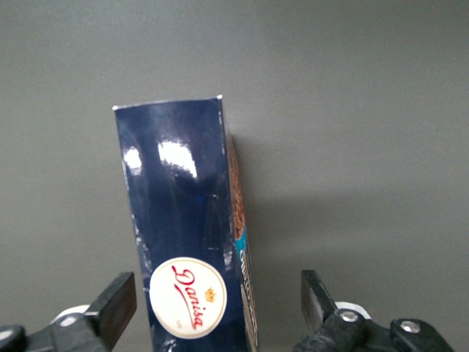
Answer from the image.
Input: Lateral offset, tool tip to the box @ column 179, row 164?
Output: left 1.0 cm
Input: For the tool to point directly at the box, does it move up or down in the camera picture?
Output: up
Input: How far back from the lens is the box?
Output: 11.1 cm
